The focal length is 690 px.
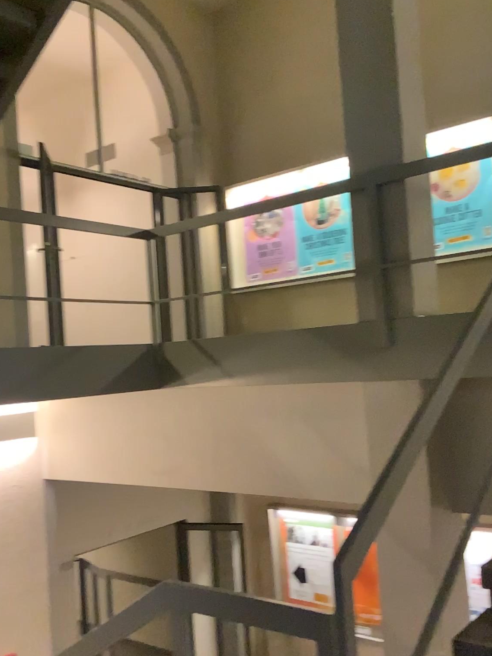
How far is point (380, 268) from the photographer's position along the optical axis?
4.20m

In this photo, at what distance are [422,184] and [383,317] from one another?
818 mm

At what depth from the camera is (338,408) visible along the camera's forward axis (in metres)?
4.53

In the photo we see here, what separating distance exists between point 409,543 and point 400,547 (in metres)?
0.06

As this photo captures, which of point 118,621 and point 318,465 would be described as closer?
point 118,621

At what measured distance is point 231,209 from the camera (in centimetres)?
473

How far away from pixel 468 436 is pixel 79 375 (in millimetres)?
2564

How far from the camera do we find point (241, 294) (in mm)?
4630

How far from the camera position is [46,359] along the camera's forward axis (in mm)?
4607

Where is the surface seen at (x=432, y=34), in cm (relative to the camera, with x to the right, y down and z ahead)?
(115, -181, 428)

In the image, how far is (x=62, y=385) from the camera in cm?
463

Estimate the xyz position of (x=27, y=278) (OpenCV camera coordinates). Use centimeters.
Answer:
(-141, -32, 446)

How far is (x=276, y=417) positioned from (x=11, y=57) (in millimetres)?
2951

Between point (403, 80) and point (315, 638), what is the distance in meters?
3.37

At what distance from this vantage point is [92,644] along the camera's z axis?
7.64 ft

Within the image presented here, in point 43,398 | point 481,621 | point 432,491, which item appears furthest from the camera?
point 43,398

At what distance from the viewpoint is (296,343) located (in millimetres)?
4571

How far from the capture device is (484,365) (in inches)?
149

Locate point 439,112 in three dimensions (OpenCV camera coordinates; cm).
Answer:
(118, -132, 425)

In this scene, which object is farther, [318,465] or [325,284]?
[318,465]

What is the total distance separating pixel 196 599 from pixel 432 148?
9.94 ft

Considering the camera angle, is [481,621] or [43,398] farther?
[43,398]

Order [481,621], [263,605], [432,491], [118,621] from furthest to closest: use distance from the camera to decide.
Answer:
[432,491], [481,621], [118,621], [263,605]
